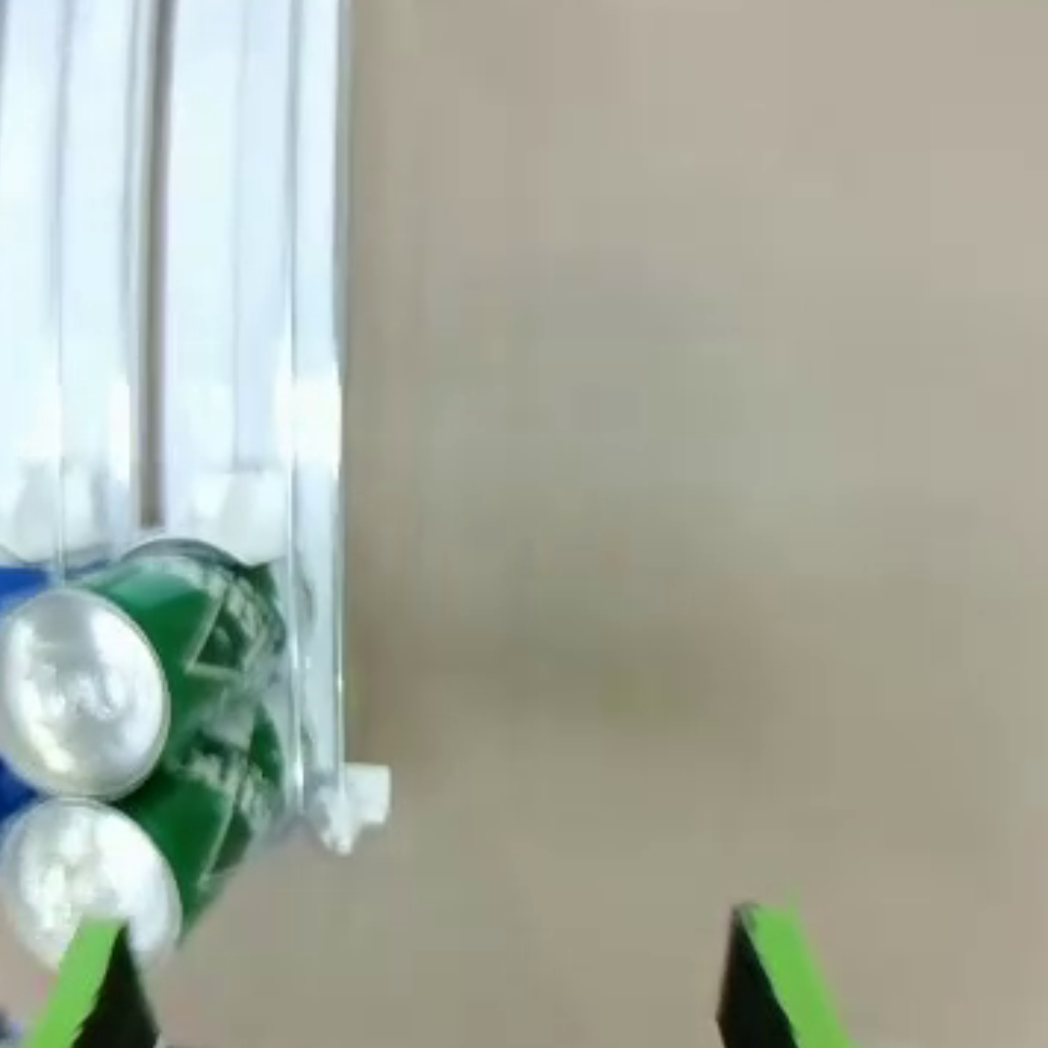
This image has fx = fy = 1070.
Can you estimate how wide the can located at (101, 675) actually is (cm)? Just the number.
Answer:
4.7
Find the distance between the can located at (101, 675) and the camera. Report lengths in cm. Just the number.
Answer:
24.4
